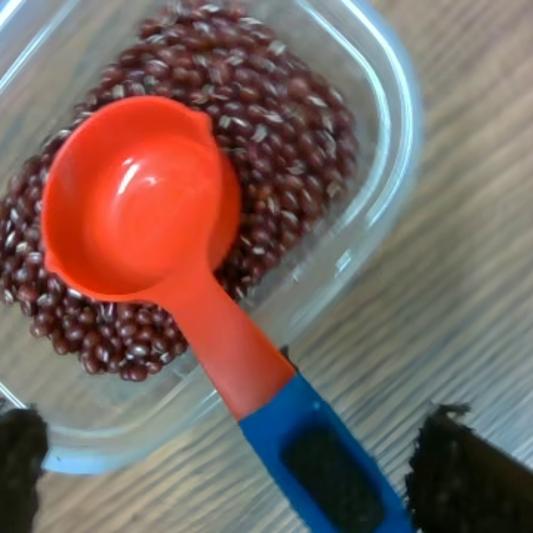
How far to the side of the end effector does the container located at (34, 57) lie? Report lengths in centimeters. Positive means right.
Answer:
-8.7
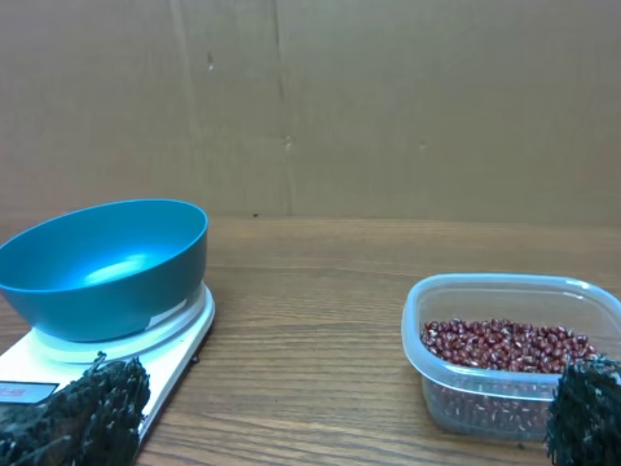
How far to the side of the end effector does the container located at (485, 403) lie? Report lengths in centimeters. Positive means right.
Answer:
7.9
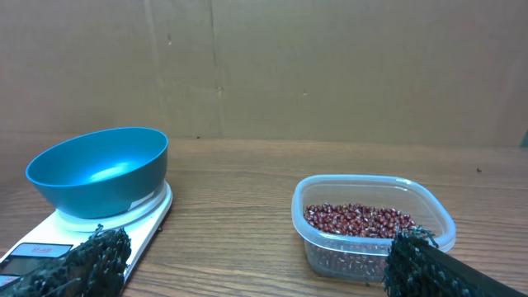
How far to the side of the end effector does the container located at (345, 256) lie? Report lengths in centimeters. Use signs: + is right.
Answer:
7.9
